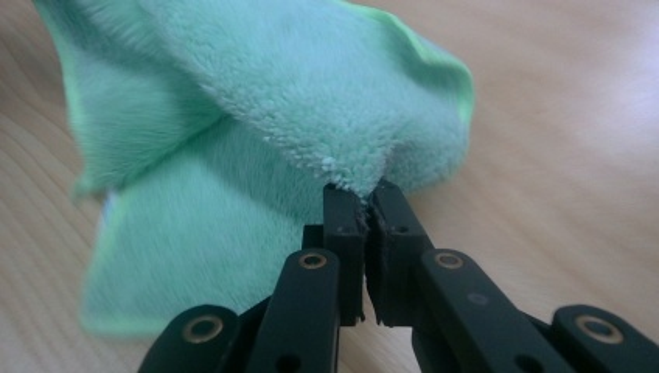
Prompt: Is the spot at (x=495, y=120) less than 26 cm from the camera?
Response: yes

Prompt: how far away is the spot at (x=561, y=246) from the camera in this shot
Response: Somewhere near 13.7 cm.

Prompt: Depth of the spot at (x=56, y=320) from the viewer?
Response: Its depth is about 13.3 cm.

Prompt: distance camera the spot at (x=187, y=36)
Response: Looks like 11.6 cm.

Prompt: Give the 3D distance separating the spot at (x=495, y=120) and the spot at (x=187, y=36).
Response: About 14.5 cm apart.

Prompt: Give me the range from the camera to the spot at (x=476, y=146).
Response: About 16.3 cm from the camera.

